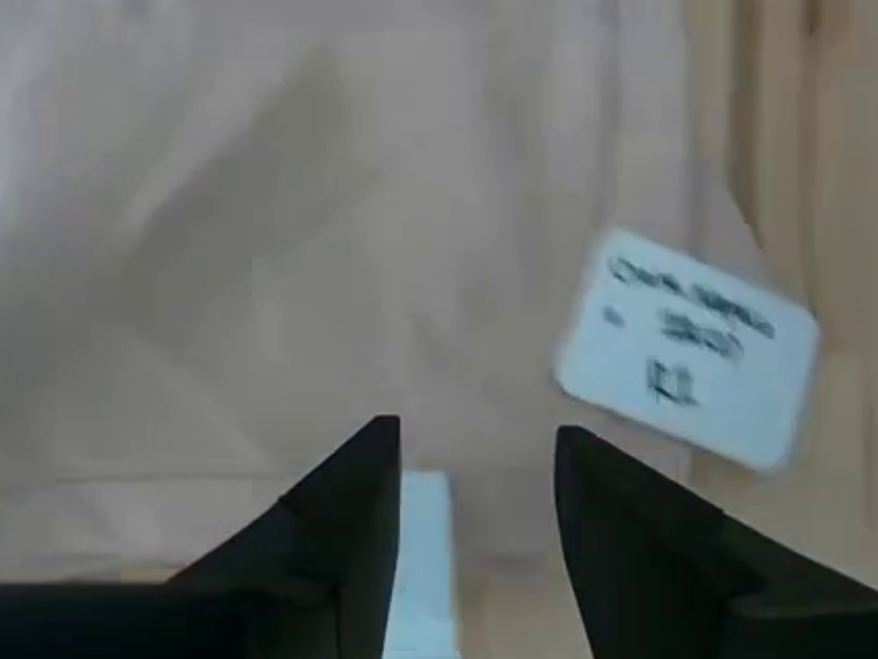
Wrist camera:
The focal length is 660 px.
lateral/vertical alignment correction for the white tag at (x=688, y=354)
[1] right: 1.6 inches / up: 0.3 inches
[2] left: 1.6 inches / up: 0.3 inches
1
How far should I advance the hand so its fingertips are level with the white tag at (x=688, y=354)?
[1] 0.8 inches
[2] 0.4 inches
1
